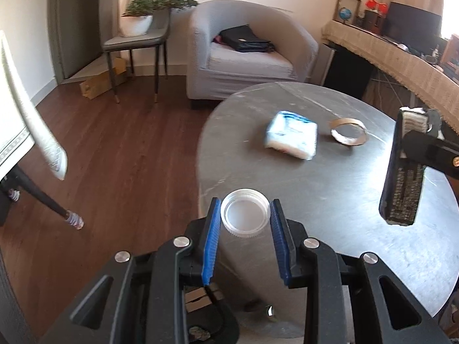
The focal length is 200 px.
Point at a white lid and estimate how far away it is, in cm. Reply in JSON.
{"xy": [244, 215], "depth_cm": 11.6}
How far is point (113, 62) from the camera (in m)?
1.31
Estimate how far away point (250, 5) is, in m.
1.20
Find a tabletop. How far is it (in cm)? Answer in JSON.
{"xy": [313, 198], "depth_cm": 19.5}
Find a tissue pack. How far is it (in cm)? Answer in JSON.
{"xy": [292, 138], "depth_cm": 22.9}
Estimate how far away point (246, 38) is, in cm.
114.0
